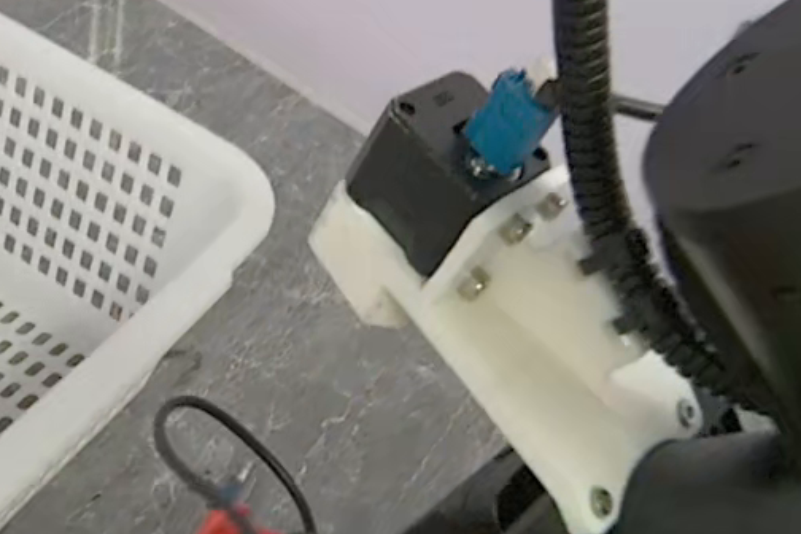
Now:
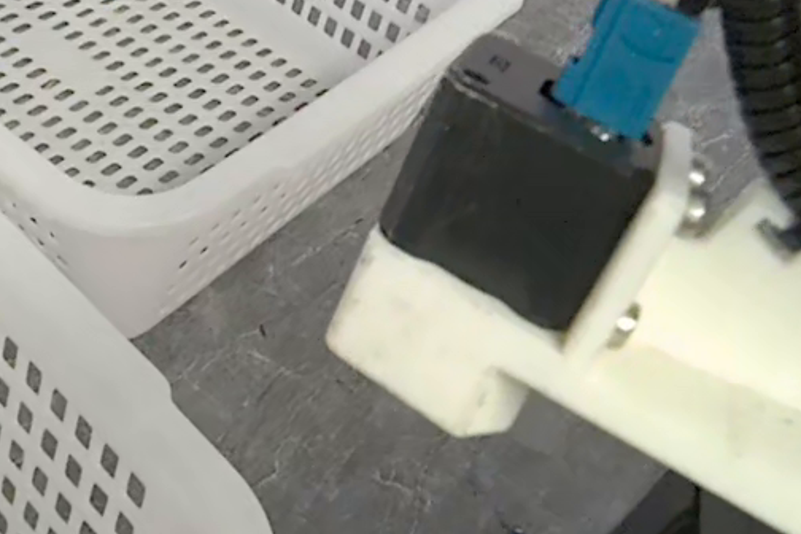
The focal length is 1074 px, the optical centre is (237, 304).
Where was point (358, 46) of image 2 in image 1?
[92, 297]
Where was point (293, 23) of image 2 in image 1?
[24, 272]
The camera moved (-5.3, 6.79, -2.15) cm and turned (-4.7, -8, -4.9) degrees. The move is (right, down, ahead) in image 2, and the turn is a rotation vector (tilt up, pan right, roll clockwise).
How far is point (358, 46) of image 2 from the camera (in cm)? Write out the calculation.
Match in image 1: (92, 297)
Lens distortion: small, but non-square pixels can throw off triangulation
Depth ≈ 50.6 cm
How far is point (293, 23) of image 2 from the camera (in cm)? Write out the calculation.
Match in image 1: (24, 272)
Lens distortion: small, but non-square pixels can throw off triangulation
Depth ≈ 52.3 cm
